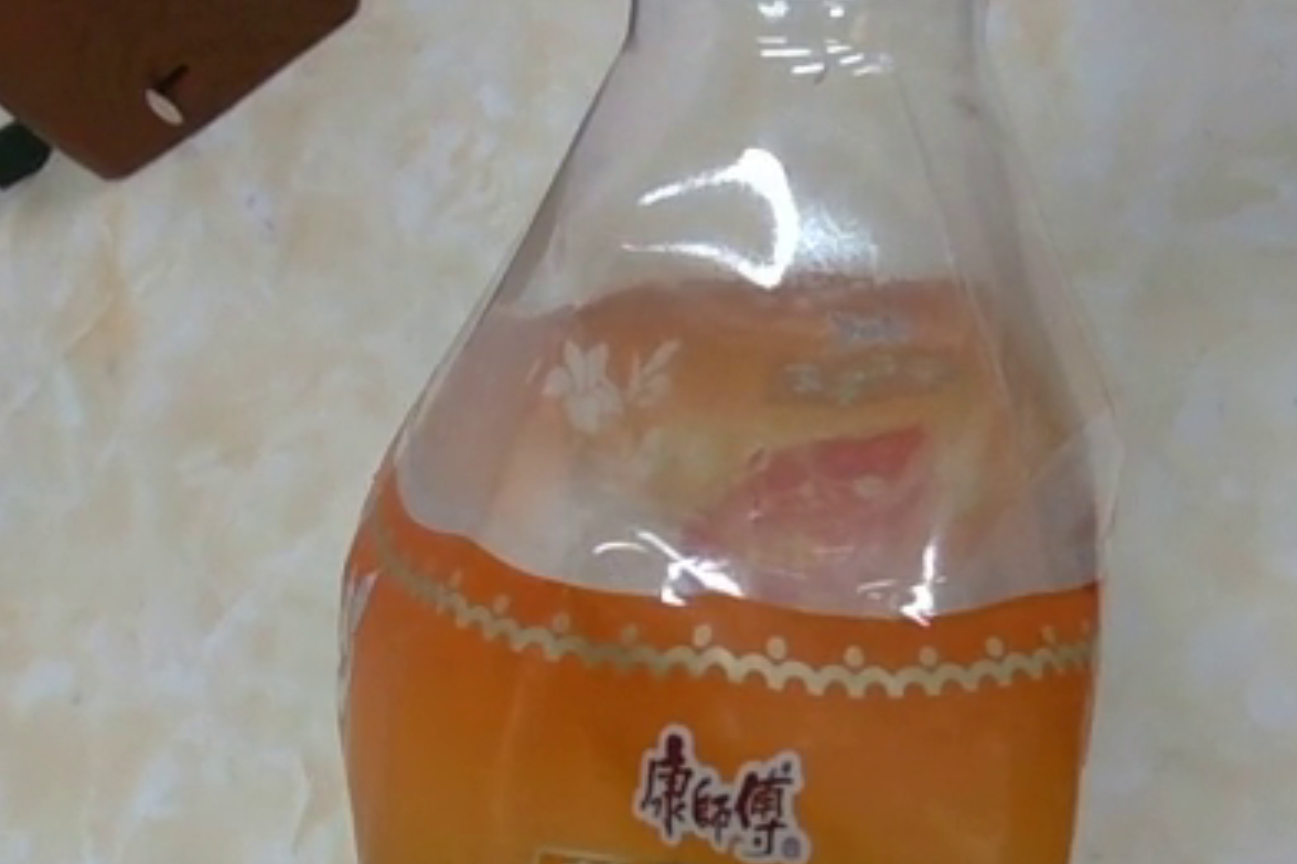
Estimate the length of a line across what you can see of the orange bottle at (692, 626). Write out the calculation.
Real size ≈ 4.7 cm
Opposite edges: (345, 624), (1096, 630)
Apparent size = √((1096 − 345)² + (630 − 624)²) = 751 px
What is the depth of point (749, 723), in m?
0.079
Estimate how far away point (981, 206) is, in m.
0.092
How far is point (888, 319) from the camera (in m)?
0.087
